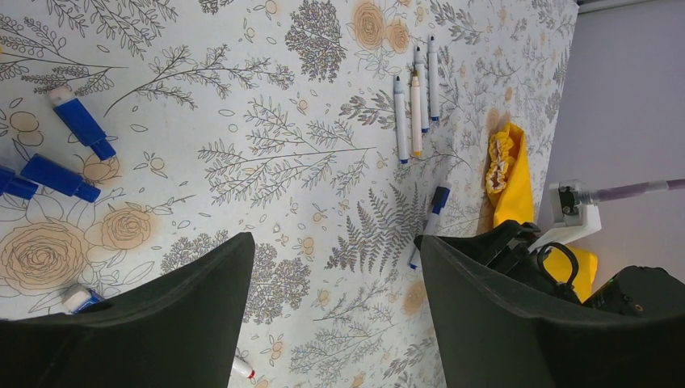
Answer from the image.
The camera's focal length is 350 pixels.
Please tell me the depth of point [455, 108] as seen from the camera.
roughly 0.420 m
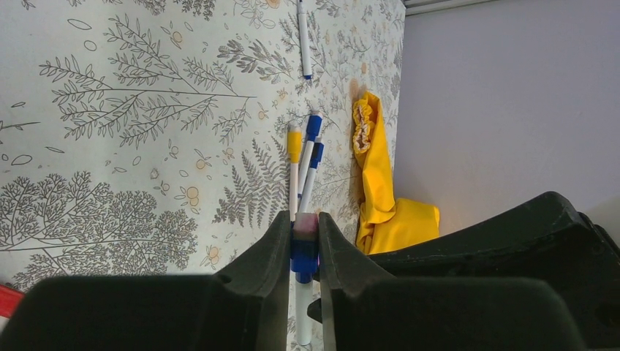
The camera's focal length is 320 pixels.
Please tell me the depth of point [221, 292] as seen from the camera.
roughly 0.039 m
